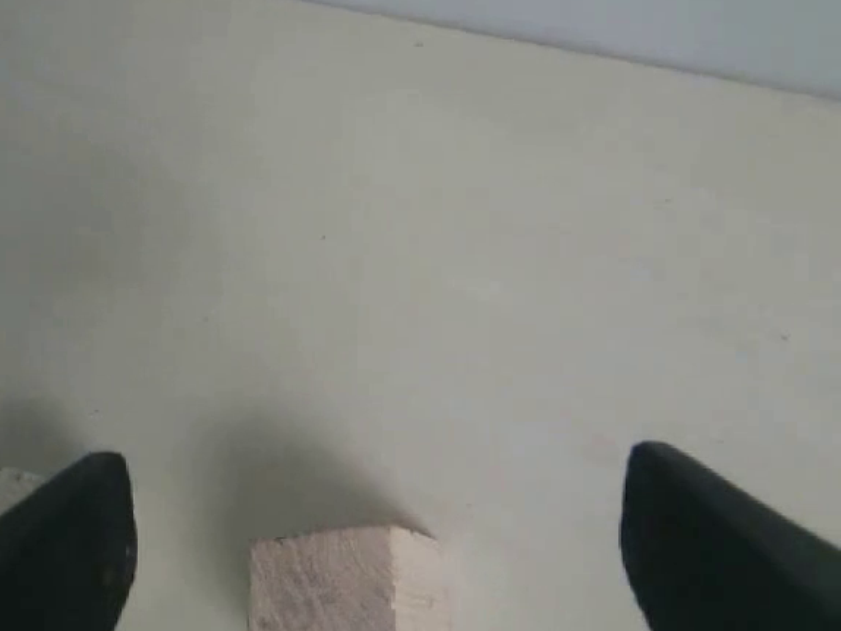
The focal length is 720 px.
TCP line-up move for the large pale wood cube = 6 millimetres left and 90 millimetres down
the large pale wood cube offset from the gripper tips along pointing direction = 74 millimetres
